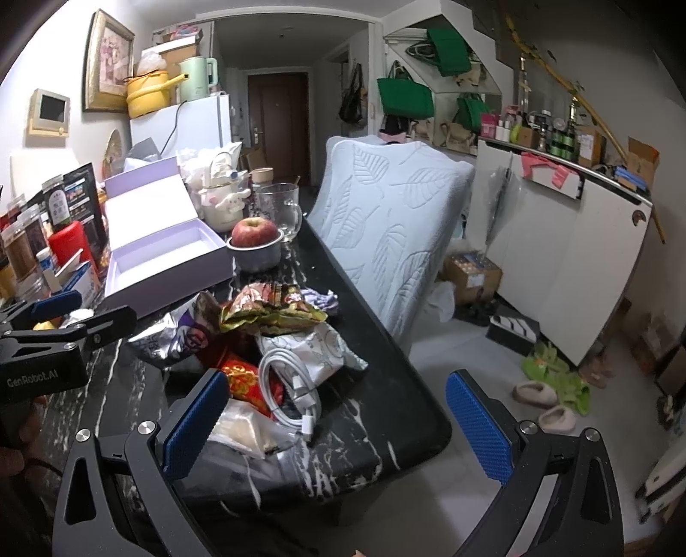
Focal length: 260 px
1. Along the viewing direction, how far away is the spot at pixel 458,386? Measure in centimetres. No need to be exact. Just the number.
10
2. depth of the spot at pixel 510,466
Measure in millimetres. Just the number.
51
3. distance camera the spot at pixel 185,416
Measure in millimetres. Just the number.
72
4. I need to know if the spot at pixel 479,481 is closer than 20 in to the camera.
No
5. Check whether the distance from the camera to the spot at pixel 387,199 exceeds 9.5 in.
Yes
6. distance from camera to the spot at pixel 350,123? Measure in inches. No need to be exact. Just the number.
80
